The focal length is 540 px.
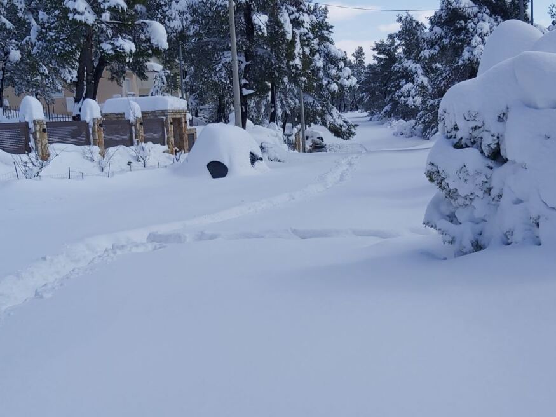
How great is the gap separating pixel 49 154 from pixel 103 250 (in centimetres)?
1064

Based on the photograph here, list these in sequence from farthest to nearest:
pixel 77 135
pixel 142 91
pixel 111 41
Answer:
pixel 142 91, pixel 111 41, pixel 77 135

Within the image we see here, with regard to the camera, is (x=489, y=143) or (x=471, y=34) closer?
(x=489, y=143)

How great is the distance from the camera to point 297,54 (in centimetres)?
2800

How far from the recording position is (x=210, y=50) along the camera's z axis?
1055 inches

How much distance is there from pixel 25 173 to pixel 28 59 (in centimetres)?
1413

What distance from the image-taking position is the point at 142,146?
20892 millimetres

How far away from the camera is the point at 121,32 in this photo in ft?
79.7

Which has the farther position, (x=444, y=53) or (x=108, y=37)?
(x=444, y=53)

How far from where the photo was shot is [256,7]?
85.1 feet

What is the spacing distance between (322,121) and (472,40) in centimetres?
1438

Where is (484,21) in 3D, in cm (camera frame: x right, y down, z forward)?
(1025, -929, 2654)

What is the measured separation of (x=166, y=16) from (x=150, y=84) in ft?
64.5

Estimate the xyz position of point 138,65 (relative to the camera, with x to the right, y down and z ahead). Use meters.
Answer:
(-6.73, -6.89, 26.67)

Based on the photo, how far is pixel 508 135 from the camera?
17.3ft

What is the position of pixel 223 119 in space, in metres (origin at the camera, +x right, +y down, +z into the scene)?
(-3.72, -6.19, 37.98)

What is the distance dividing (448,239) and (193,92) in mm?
34173

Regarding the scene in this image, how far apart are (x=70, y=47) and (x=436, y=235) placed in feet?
64.9

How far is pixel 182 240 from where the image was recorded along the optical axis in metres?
8.45

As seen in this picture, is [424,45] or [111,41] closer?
[111,41]

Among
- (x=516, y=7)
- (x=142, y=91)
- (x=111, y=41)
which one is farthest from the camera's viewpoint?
(x=142, y=91)

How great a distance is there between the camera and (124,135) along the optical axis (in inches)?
828

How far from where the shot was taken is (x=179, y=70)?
1514 inches
